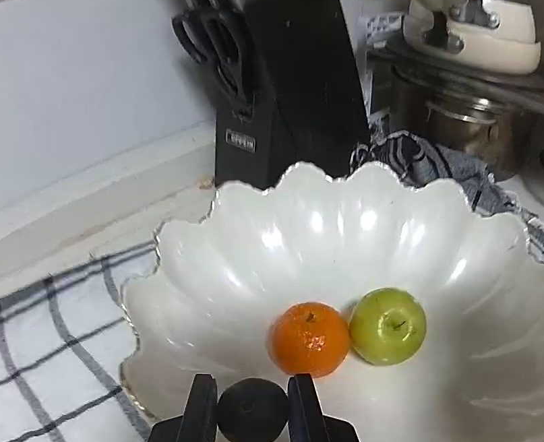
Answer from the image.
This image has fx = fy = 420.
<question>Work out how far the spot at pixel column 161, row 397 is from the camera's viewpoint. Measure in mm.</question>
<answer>Around 189 mm.</answer>
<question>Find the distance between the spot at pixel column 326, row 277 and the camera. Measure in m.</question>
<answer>Around 0.324 m.</answer>
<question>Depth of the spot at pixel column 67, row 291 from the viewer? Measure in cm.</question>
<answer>Around 32.4 cm.</answer>
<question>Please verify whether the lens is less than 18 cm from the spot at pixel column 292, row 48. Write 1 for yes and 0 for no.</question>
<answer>0</answer>
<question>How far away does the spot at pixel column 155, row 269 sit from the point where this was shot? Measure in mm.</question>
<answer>Around 261 mm.</answer>
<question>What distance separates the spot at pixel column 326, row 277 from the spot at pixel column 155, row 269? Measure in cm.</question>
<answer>Around 13.5 cm.</answer>
